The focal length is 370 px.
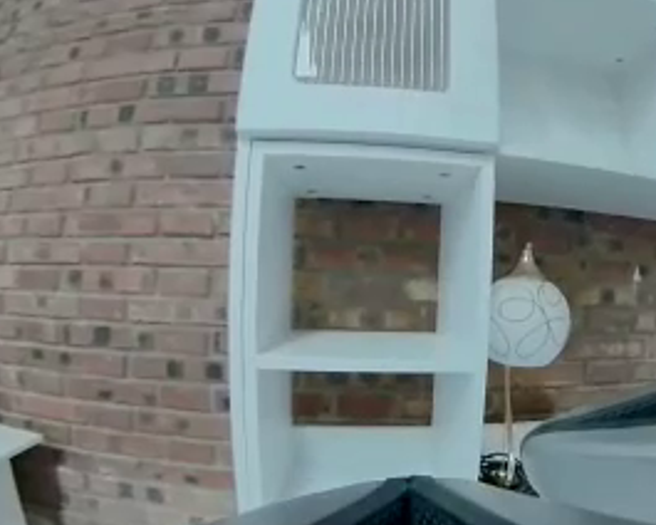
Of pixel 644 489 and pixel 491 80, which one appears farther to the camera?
pixel 491 80

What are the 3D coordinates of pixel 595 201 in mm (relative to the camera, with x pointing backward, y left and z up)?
(-547, -461, 115)

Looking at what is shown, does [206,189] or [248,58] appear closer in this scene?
[248,58]

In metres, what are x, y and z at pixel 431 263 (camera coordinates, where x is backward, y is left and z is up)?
(-0.702, -0.200, -0.001)

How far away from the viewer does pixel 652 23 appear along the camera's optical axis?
17.38 inches

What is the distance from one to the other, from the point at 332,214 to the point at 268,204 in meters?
0.270

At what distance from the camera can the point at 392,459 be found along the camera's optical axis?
2.008 ft

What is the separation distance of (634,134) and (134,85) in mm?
1048

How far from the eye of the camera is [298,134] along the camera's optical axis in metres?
0.413

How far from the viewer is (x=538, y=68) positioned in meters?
0.637

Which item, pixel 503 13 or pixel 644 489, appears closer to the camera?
pixel 644 489

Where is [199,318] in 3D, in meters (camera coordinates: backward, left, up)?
(-0.735, 0.257, -0.107)

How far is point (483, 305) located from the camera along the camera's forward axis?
0.402 m

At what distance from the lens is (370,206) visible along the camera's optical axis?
0.715m

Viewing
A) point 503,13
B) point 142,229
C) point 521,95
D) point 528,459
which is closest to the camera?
point 528,459

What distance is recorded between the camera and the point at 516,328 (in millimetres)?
416

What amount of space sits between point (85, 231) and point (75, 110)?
11.15 inches

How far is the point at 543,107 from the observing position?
0.634 m

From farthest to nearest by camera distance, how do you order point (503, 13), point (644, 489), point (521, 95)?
point (521, 95) > point (503, 13) > point (644, 489)

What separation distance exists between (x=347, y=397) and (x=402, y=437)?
13.7cm

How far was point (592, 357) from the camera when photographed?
0.665 meters

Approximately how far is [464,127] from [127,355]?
0.754m

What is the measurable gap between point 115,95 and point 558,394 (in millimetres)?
1167
